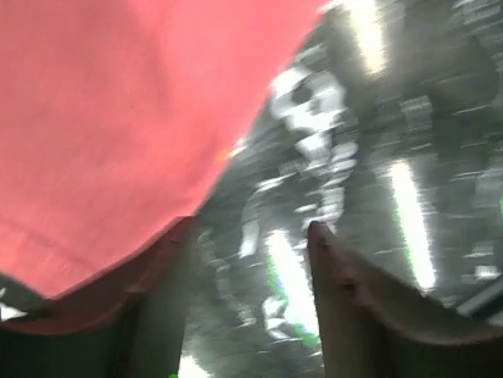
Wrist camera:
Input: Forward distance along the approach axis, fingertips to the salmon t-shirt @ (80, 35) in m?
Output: roughly 0.053 m
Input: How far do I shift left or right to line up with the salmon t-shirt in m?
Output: left by 0.057 m
